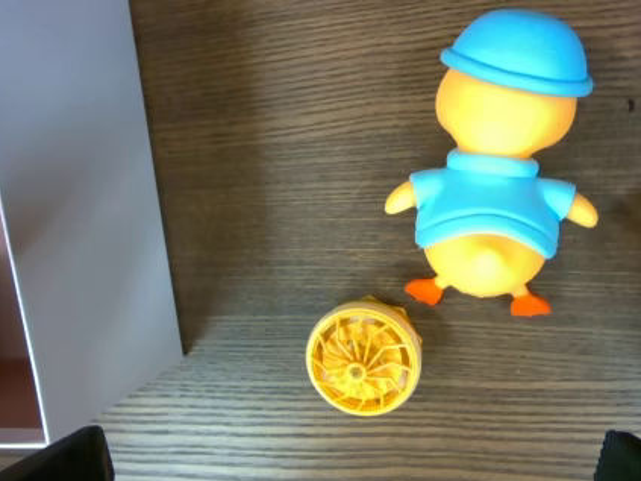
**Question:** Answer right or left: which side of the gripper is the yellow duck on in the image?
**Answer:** Right.

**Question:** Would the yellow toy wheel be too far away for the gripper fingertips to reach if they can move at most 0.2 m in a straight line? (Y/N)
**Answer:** N.

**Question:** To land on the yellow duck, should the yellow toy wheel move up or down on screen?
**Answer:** Up.

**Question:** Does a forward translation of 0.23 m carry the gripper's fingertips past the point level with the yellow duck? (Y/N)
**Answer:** Y.

